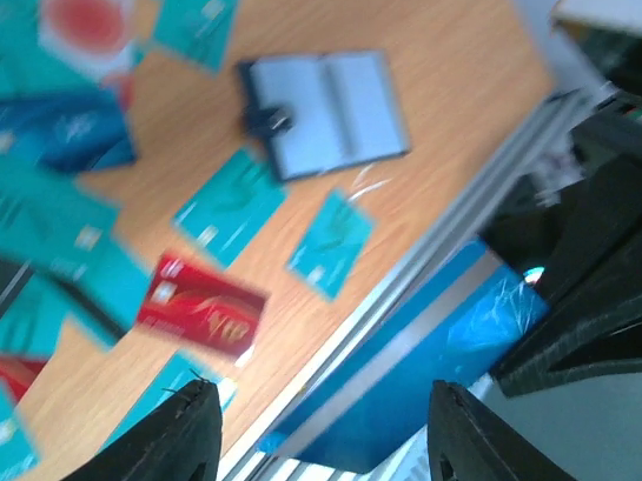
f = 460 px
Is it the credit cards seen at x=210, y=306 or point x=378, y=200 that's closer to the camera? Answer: The credit cards seen at x=210, y=306.
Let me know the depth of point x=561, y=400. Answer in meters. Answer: 0.526 m.
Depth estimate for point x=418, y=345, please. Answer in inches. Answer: 4.9 in.
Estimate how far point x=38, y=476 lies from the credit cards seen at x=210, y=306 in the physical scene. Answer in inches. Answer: 5.4 in.
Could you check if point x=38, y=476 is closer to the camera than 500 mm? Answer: Yep.
